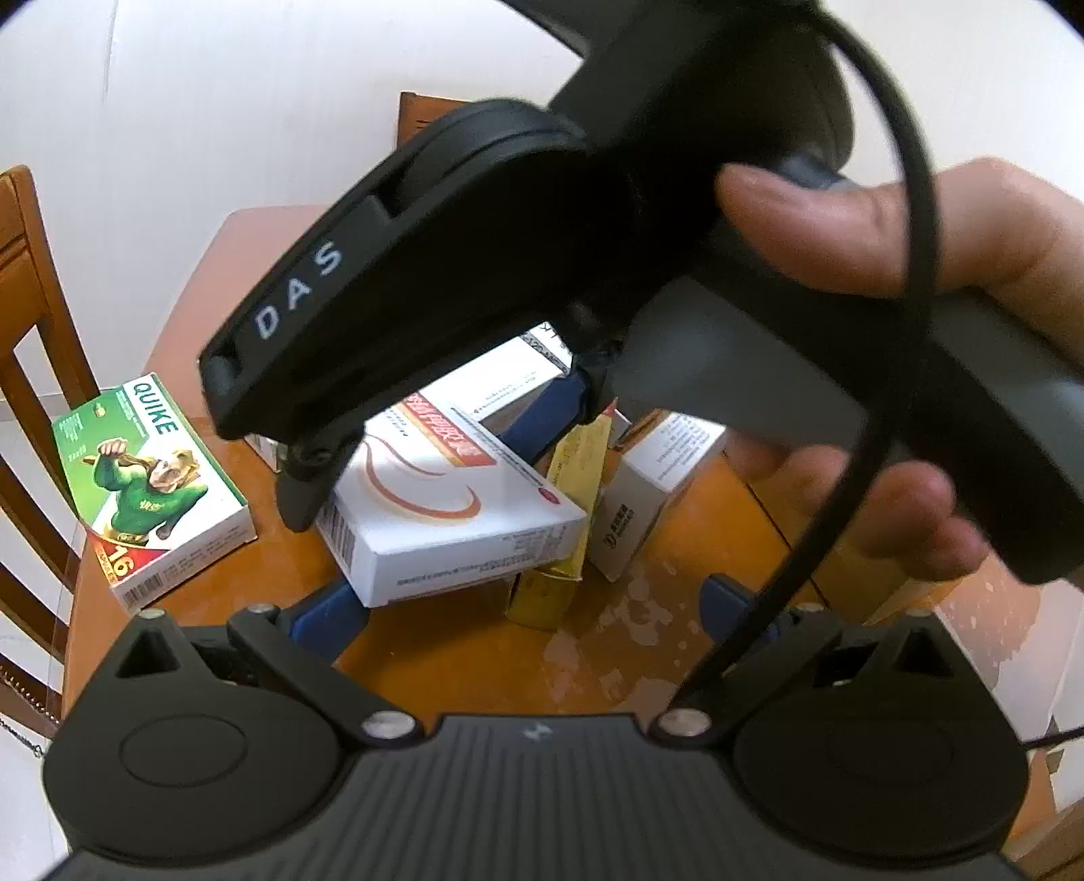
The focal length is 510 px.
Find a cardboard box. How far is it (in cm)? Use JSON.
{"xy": [664, 448], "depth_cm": 21.2}
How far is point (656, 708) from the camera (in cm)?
18.3
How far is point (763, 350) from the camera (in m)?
0.085
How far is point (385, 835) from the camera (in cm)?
3.9
